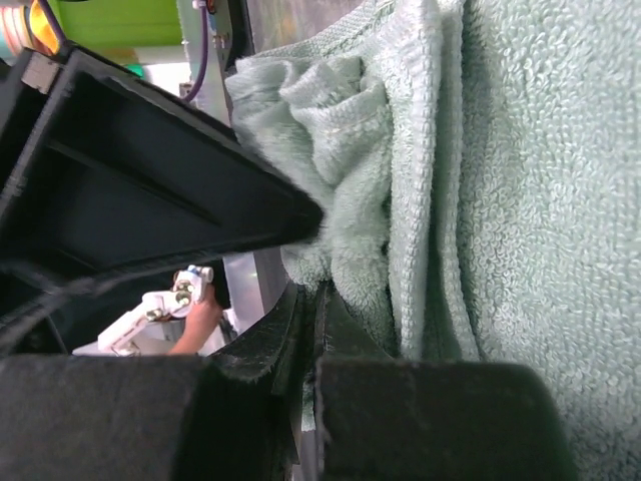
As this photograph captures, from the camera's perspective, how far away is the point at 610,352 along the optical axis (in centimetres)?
6.9

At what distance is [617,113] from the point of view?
0.06 meters

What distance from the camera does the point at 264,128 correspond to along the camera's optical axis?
12.2cm

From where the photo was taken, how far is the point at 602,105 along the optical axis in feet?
0.20

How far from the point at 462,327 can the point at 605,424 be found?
1.27 inches

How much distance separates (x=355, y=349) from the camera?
81 mm

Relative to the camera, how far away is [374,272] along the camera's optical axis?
119 mm

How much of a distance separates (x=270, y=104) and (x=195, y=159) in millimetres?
29

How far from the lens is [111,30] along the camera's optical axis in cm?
89.9

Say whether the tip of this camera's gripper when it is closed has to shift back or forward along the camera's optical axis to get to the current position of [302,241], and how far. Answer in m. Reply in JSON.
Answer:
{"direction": "back", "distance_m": 0.020}

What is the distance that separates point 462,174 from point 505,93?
2.0 centimetres

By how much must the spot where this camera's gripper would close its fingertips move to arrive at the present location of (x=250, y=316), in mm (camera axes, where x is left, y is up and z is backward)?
(97, -84, -371)

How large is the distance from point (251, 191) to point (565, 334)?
0.09 meters

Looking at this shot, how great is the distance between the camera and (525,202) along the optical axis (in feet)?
0.26

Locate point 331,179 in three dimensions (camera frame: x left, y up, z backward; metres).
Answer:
(-0.001, 0.018, -0.118)

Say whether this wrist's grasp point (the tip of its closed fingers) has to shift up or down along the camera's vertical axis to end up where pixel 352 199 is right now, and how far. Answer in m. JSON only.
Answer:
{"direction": "up", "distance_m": 0.030}

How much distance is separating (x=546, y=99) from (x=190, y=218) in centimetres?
9.8

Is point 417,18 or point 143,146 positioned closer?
point 417,18

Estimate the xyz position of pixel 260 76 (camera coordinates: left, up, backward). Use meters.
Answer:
(0.021, 0.050, -0.121)

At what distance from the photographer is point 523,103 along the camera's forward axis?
7.3 cm

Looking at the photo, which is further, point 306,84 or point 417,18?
point 306,84

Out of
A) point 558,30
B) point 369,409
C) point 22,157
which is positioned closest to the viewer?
point 369,409

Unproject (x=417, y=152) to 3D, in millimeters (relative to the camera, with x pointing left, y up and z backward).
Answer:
(-20, 19, -89)

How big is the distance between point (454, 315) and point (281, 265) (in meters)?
0.22

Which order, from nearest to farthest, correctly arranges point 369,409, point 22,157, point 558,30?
point 369,409
point 558,30
point 22,157

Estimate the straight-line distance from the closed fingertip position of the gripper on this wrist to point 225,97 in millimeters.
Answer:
294
